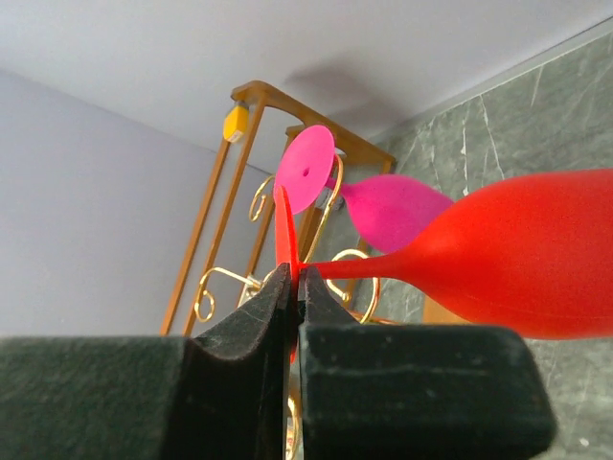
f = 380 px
<question>camera to the point at (97, 295) distance pls
Measure in inches. Return JSON.</question>
<answer>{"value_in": 27.7}</answer>
<question>in the picture how much farther away the point at (239, 245) is than the point at (47, 225)
Measure in inches. Return JSON.</question>
<answer>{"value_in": 9.4}</answer>
<question>The point at (168, 103) is less than 70 in from camera, true? Return JSON.</question>
<answer>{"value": true}</answer>
<question>Measure the point at (97, 295) to the point at (535, 407), straight line. Measure in inches. Return JSON.</question>
<answer>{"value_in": 31.7}</answer>
<question>The point at (427, 38) to the point at (168, 103), how far (inches)? Return JSON.</question>
<answer>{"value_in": 19.6}</answer>
<question>Find the depth of the point at (427, 38). Measure in inches. Return JSON.</question>
<answer>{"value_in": 21.4}</answer>
<question>Given the point at (535, 407) and the point at (265, 159), return the one closer to the camera. Return JSON.</question>
<answer>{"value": "point at (535, 407)"}</answer>
